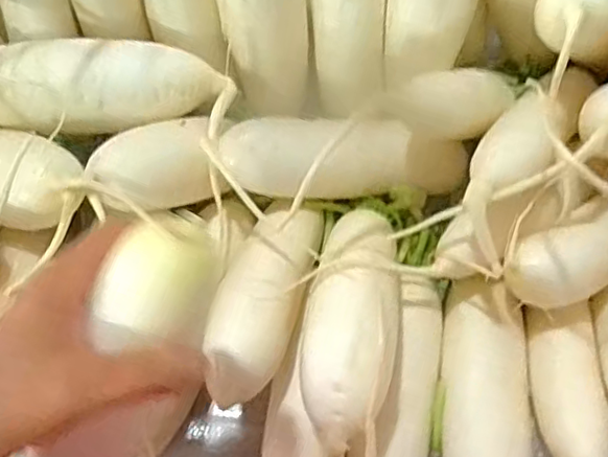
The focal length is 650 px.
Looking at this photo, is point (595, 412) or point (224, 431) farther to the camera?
point (224, 431)

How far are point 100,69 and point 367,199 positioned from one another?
21.7 cm

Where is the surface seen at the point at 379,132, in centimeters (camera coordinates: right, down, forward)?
(5.7, -7.2, 48.5)

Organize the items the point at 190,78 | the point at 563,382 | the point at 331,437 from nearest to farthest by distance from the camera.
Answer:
the point at 331,437 → the point at 563,382 → the point at 190,78

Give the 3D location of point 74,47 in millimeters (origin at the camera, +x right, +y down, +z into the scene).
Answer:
(-158, -125, 449)

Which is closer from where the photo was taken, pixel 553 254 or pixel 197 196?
pixel 553 254

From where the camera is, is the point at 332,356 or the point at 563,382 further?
the point at 563,382

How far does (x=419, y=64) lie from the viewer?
48.9 centimetres

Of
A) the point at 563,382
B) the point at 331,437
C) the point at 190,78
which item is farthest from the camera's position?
the point at 190,78

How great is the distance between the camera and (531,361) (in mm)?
450

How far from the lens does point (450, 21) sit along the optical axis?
18.65 inches

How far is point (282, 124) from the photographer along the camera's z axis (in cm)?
45.1

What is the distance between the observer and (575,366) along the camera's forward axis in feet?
1.424

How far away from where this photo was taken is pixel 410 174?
49.7 centimetres

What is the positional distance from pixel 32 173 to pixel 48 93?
5.5 centimetres

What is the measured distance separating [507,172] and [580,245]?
7.2cm

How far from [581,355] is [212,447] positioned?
10.83 inches

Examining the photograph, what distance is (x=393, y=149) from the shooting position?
0.490m

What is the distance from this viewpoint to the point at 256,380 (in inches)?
16.26

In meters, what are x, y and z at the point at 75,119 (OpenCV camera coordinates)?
(-0.158, -0.075, 0.449)

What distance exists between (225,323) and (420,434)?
152mm

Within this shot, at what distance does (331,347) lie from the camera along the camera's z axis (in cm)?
39.5

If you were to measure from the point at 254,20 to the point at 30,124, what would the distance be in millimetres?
175
